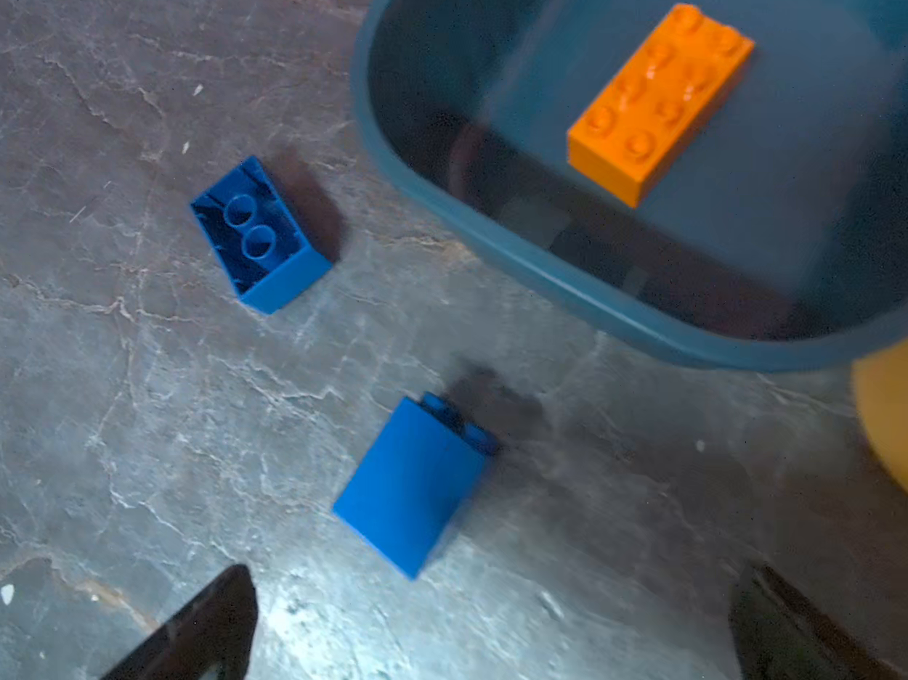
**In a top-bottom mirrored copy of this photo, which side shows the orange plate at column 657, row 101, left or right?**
right

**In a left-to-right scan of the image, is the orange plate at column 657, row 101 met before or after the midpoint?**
after

